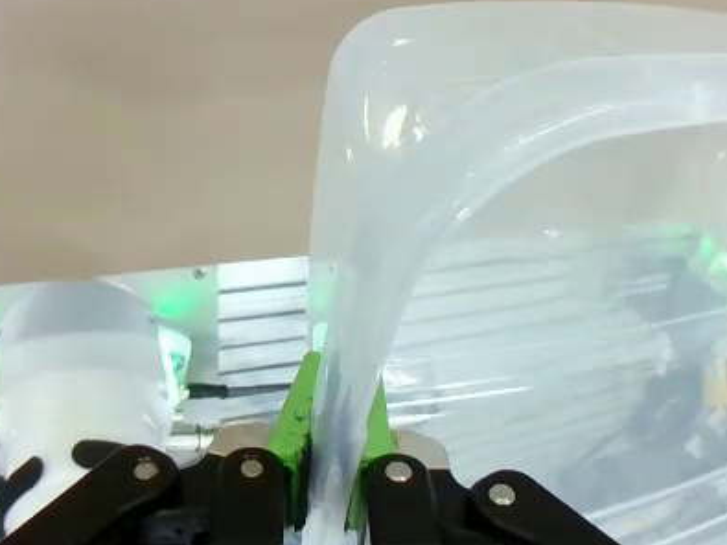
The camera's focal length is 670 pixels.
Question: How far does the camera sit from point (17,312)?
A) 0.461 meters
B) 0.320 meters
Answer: A

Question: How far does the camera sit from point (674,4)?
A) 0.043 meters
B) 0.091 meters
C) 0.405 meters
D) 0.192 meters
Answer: C

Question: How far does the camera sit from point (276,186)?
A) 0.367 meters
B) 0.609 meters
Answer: A

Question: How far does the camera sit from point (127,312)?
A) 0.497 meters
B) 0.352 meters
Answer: A

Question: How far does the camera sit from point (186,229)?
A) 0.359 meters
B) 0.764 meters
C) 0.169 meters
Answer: A

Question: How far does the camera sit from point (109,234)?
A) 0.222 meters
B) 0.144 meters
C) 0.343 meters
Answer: C

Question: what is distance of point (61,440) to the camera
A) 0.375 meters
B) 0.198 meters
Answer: A

